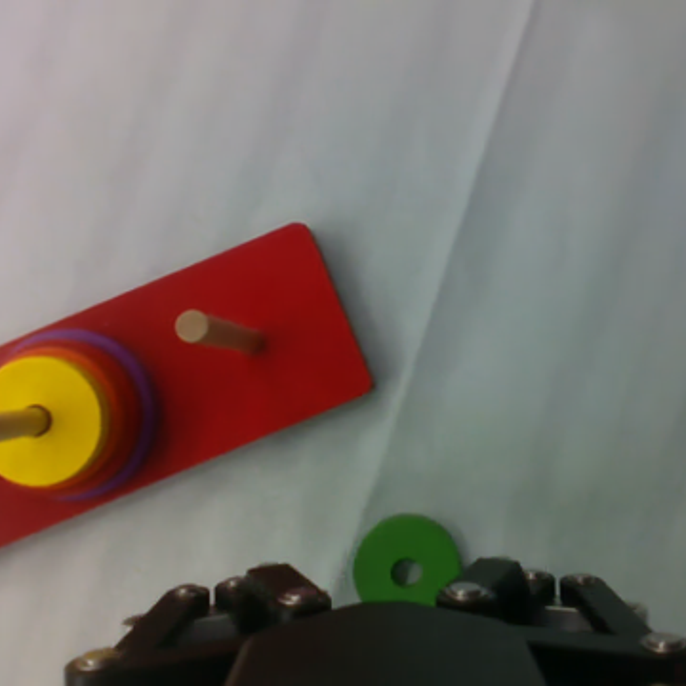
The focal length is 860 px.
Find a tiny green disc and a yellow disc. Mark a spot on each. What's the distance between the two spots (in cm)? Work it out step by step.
Tiny green disc: at (406, 540), depth ≈ 27.2 cm
Yellow disc: at (42, 460), depth ≈ 23.9 cm
Difference in the image plane ≈ 10.6 cm
Depth difference = 27.2 − 23.9 = 3.3 cm
Distance = √(difference in the image plane² + depth difference²) = √(10.6² + 3.3²) = 11.1 cm
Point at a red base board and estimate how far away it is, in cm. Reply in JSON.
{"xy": [233, 397], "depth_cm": 26.9}
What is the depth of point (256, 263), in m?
0.270
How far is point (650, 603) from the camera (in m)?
0.273
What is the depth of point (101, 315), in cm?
27.1
